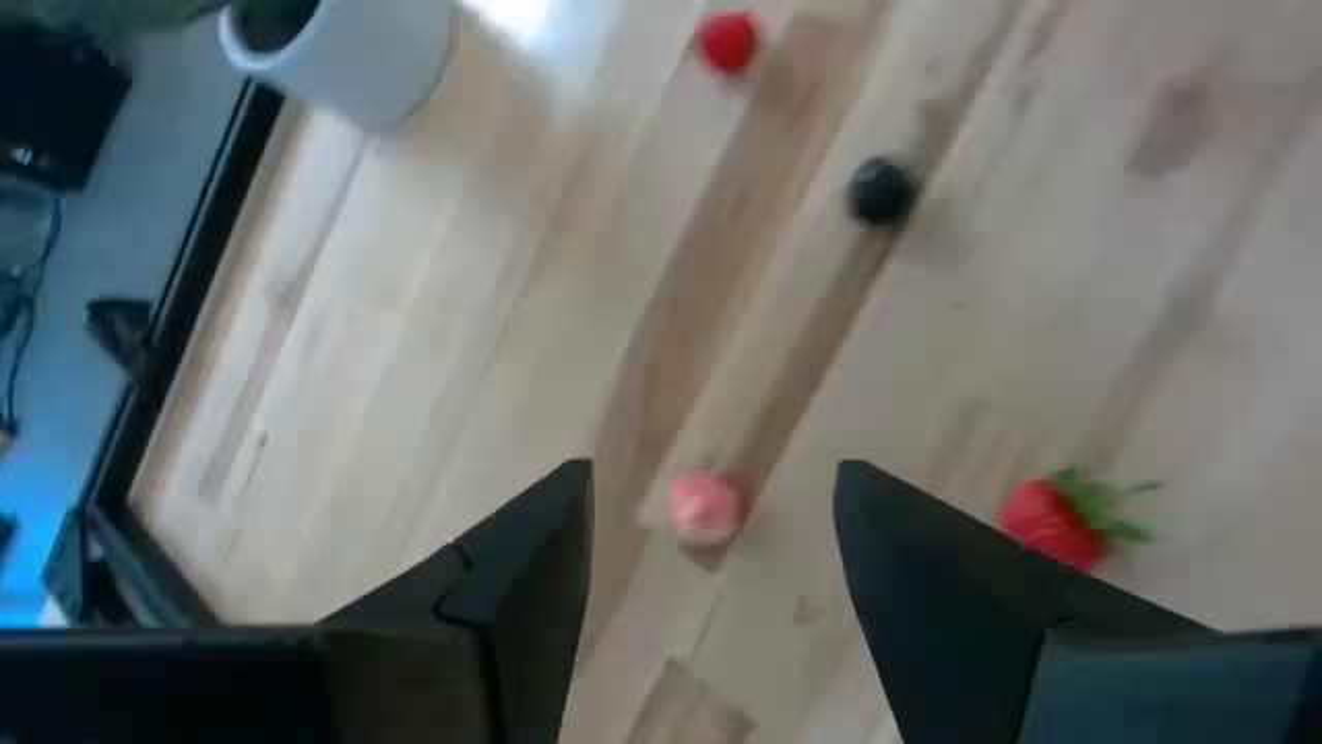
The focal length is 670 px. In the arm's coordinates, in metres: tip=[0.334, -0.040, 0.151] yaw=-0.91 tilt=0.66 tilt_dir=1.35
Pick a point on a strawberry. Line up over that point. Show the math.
Strawberry: at (1058, 513)
Where the gripper would land: (885, 482)
Gap right in the picture ≈ 0.055 m
Gap up in the picture ≈ -0.009 m
Picture right, in the arm's axes = (cos(yaw), sin(yaw)) = (cos(-0.91), sin(-0.91)) = (0.614, -0.790)
Picture up, in the arm's axes = (-sin(yaw), cos(yaw)) = (0.790, 0.614)
Move = gap right × picture right + gap up × picture up = 0.055 × (0.614, -0.790) + (-0.009) × (0.790, 0.614) = (0.027, -0.049) m
New position = tip + move = (0.334, -0.040) + (0.027, -0.049) = (0.361, -0.089) m
Distance to move = √(0.027² + (-0.049)²) = 0.056 m
Lined up before moving (within 0.02 m)? 0.056 ≥ 0.02, so no
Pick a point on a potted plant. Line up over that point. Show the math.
Potted plant: at (352, 54)
Where the gripper would land: (885, 482)
Gap right in the picture ≈ -0.245 m
Gap up in the picture ≈ 0.218 m
Picture right, in the arm's axes = (cos(yaw), sin(yaw)) = (cos(-0.91), sin(-0.91)) = (0.614, -0.790)
Picture up, in the arm's axes = (-sin(yaw), cos(yaw)) = (0.790, 0.614)
Move = gap right × picture right + gap up × picture up = -0.245 × (0.614, -0.790) + 0.218 × (0.790, 0.614) = (0.022, 0.327) m
New position = tip + move = (0.334, -0.040) + (0.022, 0.327) = (0.356, 0.287) m
Distance to move = √(0.022² + 0.327²) = 0.328 m
Lined up before moving (within 0.02 m)? 0.328 ≥ 0.02, so no
